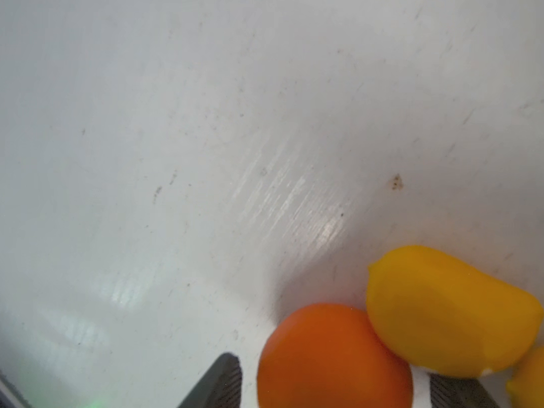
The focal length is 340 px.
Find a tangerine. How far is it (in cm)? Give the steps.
Location: (333, 395)
Opposite edges: (256, 386), (413, 386)
Size in the image = 413 - 256 = 157 px
True size ≈ 4.1 cm
Depth = focal length · true size / size in the image = 340 · 4.1 / 157 = 8.9 cm
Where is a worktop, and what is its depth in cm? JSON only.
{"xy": [282, 75], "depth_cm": 9.4}
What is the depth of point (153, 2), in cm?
10.5
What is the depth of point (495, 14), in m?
0.075
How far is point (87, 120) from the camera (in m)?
0.122
